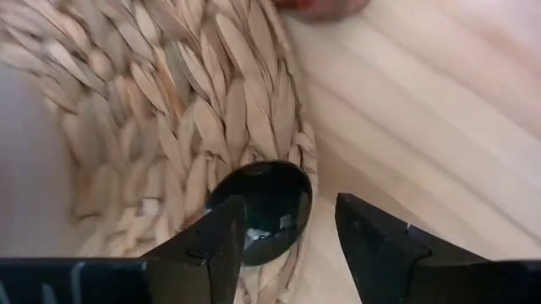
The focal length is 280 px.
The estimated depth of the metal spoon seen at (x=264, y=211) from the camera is 13 centimetres.
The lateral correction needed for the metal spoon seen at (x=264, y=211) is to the left.
